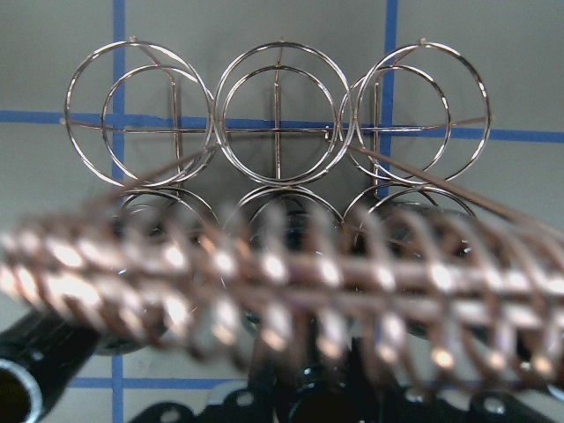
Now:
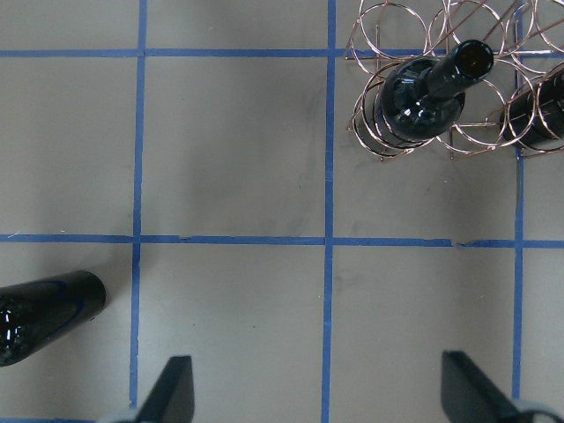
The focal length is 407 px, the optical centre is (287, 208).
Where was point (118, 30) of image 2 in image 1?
out of view
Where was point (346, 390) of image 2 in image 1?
out of view
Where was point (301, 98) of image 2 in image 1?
[76, 185]
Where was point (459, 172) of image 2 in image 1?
hidden
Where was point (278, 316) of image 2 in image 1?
out of view
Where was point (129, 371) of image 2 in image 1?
out of view
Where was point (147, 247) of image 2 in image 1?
out of view
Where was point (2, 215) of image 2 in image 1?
out of view
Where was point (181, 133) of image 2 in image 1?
out of view
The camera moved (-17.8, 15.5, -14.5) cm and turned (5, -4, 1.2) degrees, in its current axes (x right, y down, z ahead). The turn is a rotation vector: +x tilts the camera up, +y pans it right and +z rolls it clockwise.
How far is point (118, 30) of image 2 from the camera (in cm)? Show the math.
Same point in image 1: out of view, so can't triangulate
Depth: about 51.9 cm
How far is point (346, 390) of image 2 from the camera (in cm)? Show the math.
Same point in image 1: out of view, so can't triangulate
Depth: about 51.1 cm
